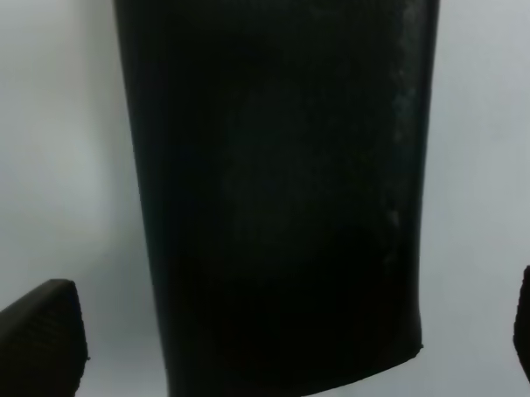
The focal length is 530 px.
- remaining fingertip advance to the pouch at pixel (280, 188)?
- 1.1 cm.
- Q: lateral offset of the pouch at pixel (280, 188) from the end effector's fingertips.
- Left 0.4 cm.
